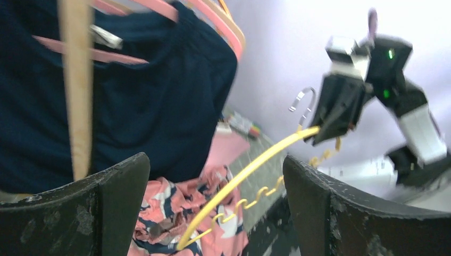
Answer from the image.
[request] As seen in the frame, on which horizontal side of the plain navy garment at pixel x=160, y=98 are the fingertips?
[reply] right
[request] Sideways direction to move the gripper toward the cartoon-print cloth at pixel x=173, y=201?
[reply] left
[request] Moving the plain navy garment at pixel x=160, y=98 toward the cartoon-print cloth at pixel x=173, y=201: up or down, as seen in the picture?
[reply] down
